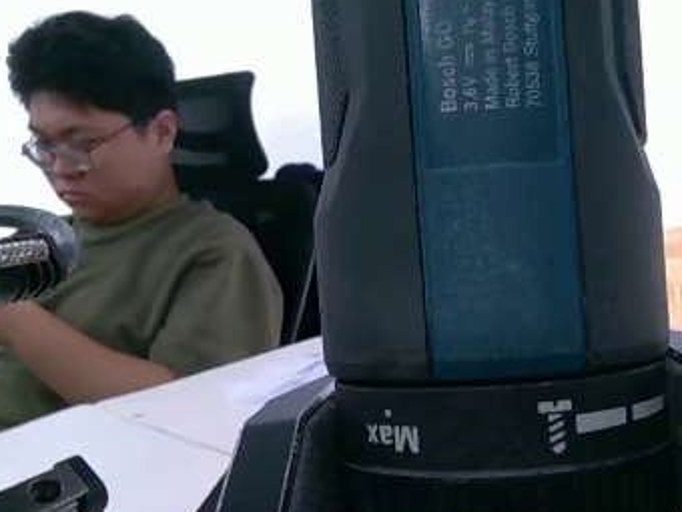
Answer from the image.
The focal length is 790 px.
1. I need to know if the spot at <348, 344> is closer than 200 millimetres to the camera.
A) Yes B) No
A)
2. Estimate depth: the spot at <337, 243>.
A) 80 millimetres B) 156 millimetres C) 304 millimetres
A)
3. distance from camera to the spot at <436, 318>?
A) 106 millimetres B) 74 millimetres C) 152 millimetres D) 52 millimetres
B)
4. Report the depth value at the spot at <550, 187>.
A) 72 millimetres B) 36 millimetres
A)
5. Along the viewing direction, how far away is the spot at <484, 280>?
A) 73 millimetres B) 22 millimetres C) 40 millimetres
A)
